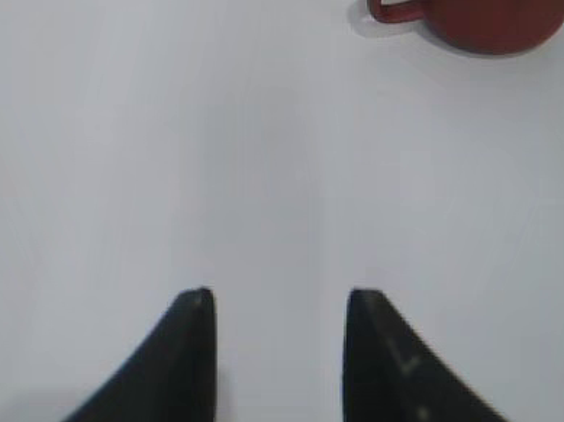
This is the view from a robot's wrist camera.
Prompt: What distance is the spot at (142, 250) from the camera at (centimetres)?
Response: 33.7 centimeters

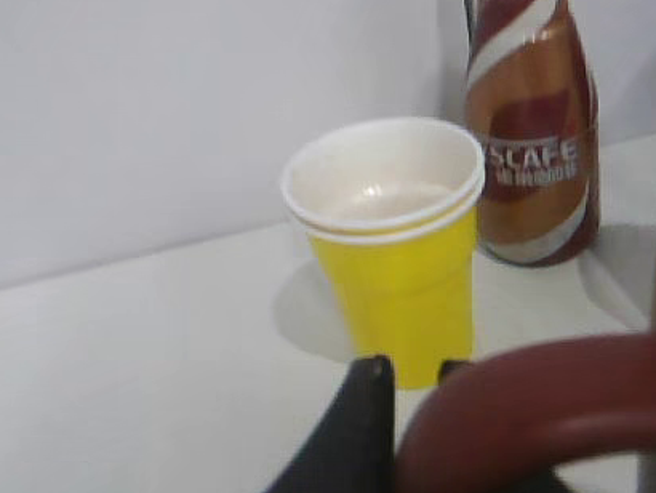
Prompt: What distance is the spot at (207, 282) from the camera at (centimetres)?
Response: 38.1 centimeters

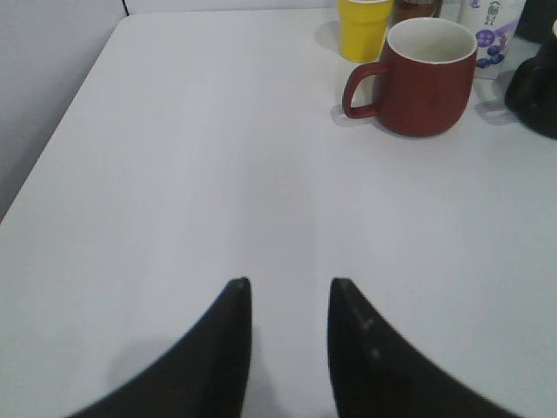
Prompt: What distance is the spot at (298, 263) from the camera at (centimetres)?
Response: 32.6 centimeters

